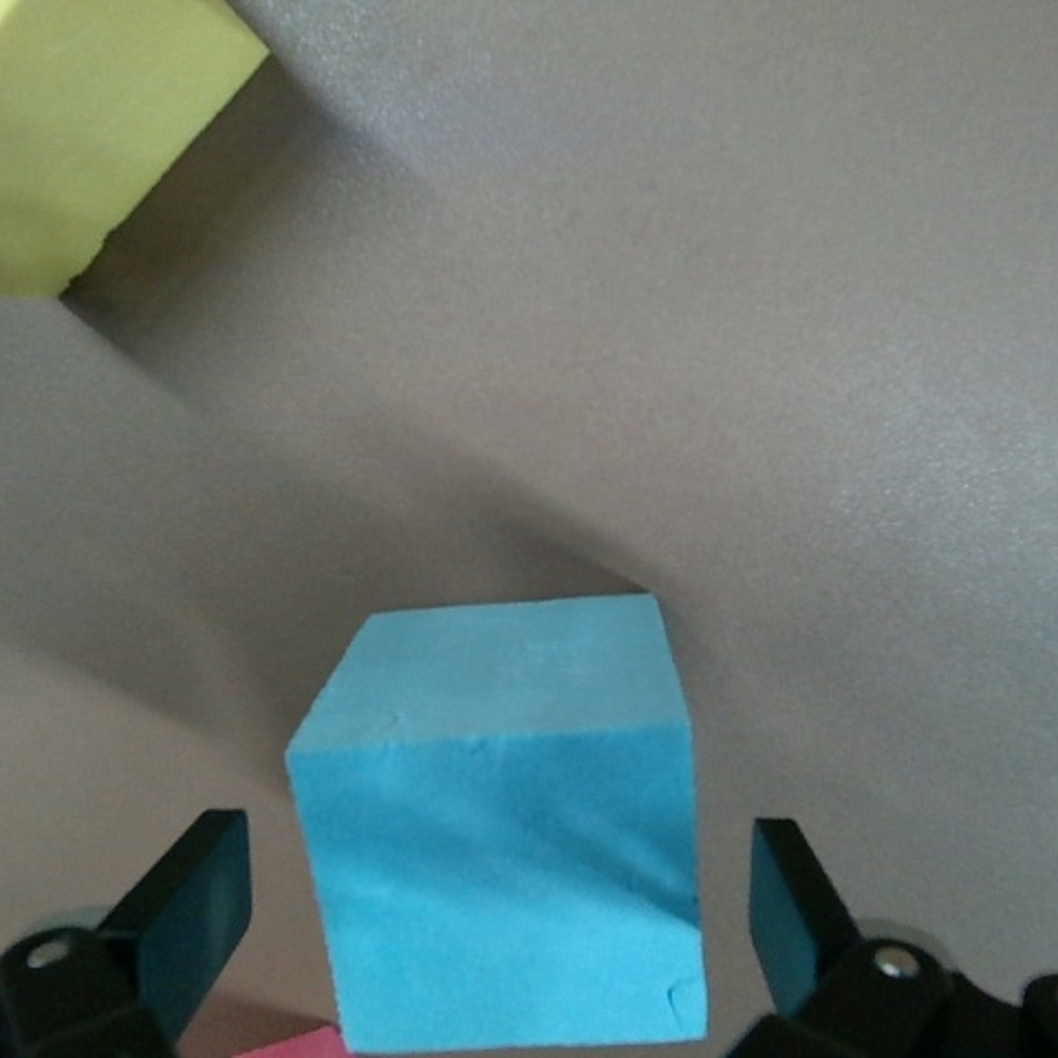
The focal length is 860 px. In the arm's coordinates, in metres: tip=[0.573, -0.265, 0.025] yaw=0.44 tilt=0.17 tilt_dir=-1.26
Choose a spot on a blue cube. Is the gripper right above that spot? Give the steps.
Blue cube: at (505, 849)
Spot straight below the gripper: (502, 861)
Error right in the picture ≈ 0.004 m
Error up in the picture ≈ 0.022 m
Picture right, in the arm's axes = (cos(yaw), sin(yaw)) = (cos(0.44), sin(0.44)) = (0.905, 0.426)
Picture up, in the arm's axes = (-sin(yaw), cos(yaw)) = (-0.426, 0.905)
Move = error right × picture right + error up × picture up = 0.004 × (0.905, 0.426) + 0.022 × (-0.426, 0.905) = (-0.006, 0.022) m
New position = tip + move = (0.573, -0.265) + (-0.006, 0.022) = (0.567, -0.243) m
Length of the move = √((-0.006)² + 0.022²) = 0.023 m
Lined up (within 0.02 m)? 0.023 ≥ 0.02, so no
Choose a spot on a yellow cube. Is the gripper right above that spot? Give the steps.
Yellow cube: at (1, 131)
Spot straight below the gripper: (502, 861)
Error right in the picture ≈ -0.063 m
Error up in the picture ≈ 0.128 m
Picture right, in the arm's axes = (cos(yaw), sin(yaw)) = (cos(0.44), sin(0.44)) = (0.905, 0.426)
Picture up, in the arm's axes = (-sin(yaw), cos(yaw)) = (-0.426, 0.905)
Move = error right × picture right + error up × picture up = -0.063 × (0.905, 0.426) + 0.128 × (-0.426, 0.905) = (-0.112, 0.089) m
New position = tip + move = (0.573, -0.265) + (-0.112, 0.089) = (0.461, -0.176) m
Length of the move = √((-0.112)² + 0.089²) = 0.143 m
Lined up (within 0.02 m)? 0.143 ≥ 0.02, so no
